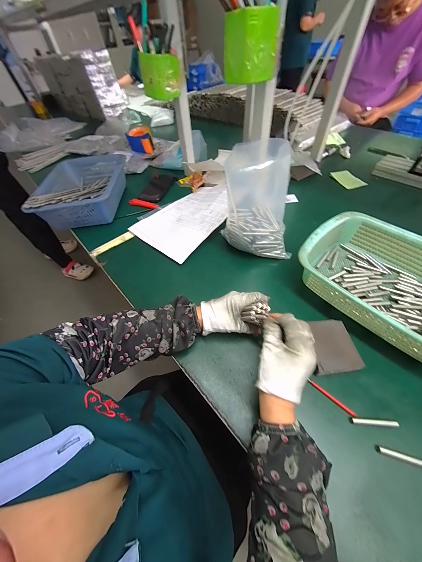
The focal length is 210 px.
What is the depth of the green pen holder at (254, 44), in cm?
35.1
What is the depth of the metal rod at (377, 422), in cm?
28.0
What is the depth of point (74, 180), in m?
0.609
